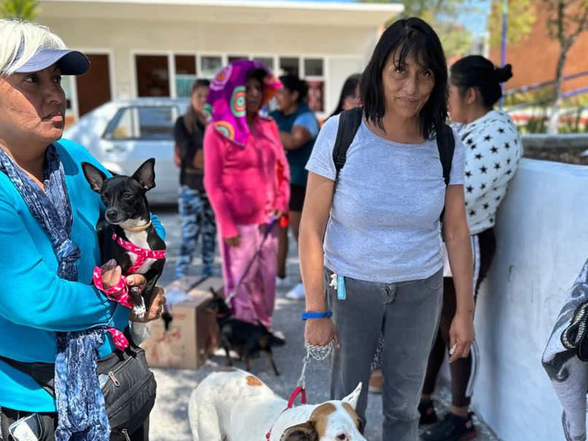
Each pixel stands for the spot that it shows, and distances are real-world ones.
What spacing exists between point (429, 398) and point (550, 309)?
1.13 m

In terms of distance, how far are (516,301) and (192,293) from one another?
2.55m

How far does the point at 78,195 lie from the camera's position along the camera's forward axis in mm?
1924

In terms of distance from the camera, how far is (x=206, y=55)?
805 inches

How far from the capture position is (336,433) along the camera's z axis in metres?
2.28

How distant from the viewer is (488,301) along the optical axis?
11.7ft

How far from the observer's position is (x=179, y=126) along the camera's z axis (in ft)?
20.3

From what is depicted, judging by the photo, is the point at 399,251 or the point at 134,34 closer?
the point at 399,251

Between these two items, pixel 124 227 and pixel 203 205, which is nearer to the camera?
pixel 124 227

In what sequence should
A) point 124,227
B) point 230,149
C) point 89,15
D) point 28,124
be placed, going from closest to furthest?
point 28,124 < point 124,227 < point 230,149 < point 89,15

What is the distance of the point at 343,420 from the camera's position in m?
2.33

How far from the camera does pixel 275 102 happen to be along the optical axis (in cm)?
701

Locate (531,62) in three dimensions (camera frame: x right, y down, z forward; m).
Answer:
(9.45, -6.28, 25.93)

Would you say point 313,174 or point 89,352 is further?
point 313,174

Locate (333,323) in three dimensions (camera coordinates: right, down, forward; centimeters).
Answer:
(16, 42, 262)

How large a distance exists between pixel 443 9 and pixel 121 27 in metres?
14.9

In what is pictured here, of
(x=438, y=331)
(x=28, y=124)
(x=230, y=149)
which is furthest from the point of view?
(x=230, y=149)

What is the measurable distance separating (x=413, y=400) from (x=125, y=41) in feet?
62.8

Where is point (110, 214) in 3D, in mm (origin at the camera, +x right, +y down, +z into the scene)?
(-584, -16, 2125)

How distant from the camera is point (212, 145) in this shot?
4.70m

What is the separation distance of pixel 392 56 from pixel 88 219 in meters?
1.23

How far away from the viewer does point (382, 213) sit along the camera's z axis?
8.01 ft

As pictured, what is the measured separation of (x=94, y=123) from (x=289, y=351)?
6.82m
